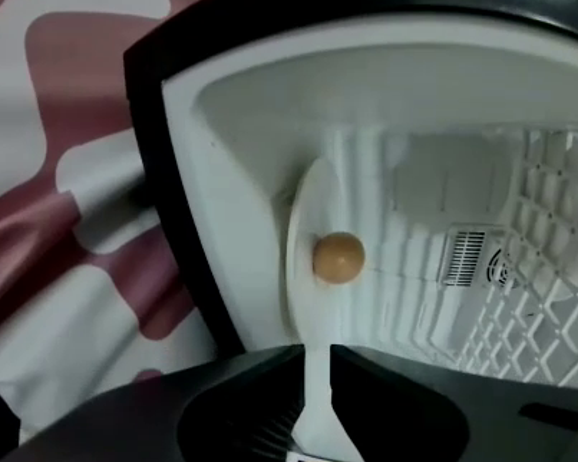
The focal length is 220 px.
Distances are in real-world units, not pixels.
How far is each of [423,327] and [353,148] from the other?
0.989 feet

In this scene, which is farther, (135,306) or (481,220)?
(481,220)

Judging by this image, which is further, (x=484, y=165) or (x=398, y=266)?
(x=398, y=266)

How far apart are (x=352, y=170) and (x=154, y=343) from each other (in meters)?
0.242

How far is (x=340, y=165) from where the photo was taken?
0.798 ft

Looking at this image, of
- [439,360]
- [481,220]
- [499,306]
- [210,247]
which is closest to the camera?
[210,247]

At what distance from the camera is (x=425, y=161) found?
205 mm

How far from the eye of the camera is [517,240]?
145mm

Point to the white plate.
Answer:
[303,264]

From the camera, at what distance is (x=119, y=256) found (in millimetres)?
91

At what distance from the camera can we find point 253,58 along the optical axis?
1.96 inches

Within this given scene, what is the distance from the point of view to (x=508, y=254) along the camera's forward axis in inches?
6.31

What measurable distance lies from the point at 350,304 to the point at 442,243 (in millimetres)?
170

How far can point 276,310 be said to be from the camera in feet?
0.438

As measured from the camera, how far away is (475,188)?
0.193 metres

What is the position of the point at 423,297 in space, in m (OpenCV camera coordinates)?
(0.198, 0.099, 0.273)

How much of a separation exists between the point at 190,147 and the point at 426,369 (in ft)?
0.382

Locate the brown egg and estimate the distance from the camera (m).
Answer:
(339, 256), 0.147 m

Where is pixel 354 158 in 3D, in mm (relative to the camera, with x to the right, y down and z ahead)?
(74, -84, 234)
